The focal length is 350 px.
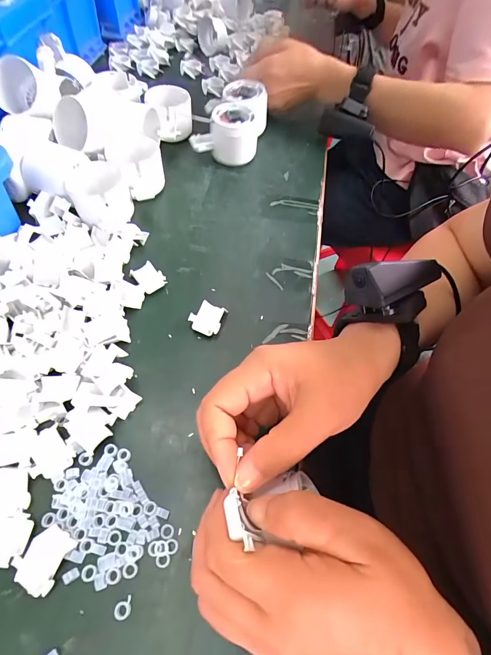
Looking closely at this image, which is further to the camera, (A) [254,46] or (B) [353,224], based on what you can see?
(B) [353,224]

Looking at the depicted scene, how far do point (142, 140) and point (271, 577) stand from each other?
1.434ft

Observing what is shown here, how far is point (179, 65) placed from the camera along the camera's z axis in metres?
0.566

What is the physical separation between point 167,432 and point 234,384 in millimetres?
98

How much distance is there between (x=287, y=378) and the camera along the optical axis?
0.204m

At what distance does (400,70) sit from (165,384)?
699 millimetres

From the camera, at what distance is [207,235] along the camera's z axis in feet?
1.273

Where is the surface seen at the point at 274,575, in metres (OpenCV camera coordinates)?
(0.013, 0.111, 0.157)

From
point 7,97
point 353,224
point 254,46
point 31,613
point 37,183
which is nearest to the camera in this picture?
point 31,613

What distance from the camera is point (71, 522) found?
0.233m

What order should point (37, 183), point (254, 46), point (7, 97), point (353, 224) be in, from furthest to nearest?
point (353, 224), point (254, 46), point (7, 97), point (37, 183)

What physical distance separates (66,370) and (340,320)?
0.219 metres

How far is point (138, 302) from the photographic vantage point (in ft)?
1.079

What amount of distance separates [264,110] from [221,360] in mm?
353

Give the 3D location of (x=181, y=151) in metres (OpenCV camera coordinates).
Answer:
(-0.086, -0.236, 0.471)

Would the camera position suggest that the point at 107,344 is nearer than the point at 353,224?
Yes

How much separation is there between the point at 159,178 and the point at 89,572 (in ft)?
1.234

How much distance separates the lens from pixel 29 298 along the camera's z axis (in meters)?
0.296

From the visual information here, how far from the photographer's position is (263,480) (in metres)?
0.189

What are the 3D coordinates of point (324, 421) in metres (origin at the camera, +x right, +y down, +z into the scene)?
(0.044, 0.052, 0.192)

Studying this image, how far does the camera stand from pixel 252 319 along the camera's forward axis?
13.10 inches

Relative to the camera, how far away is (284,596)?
154 mm

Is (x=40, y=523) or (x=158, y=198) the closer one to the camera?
(x=40, y=523)
